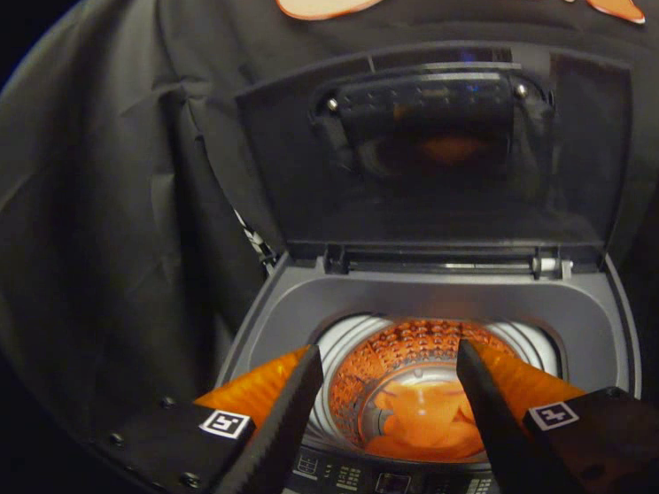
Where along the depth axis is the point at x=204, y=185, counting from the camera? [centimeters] 65.9 cm.
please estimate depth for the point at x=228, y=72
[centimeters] 55.9 cm.
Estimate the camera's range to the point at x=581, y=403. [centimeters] 5.5 cm.
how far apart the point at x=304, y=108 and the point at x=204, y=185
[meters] 0.507 m.
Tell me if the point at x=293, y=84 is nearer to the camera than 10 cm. No.
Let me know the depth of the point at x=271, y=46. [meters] 0.506 m.
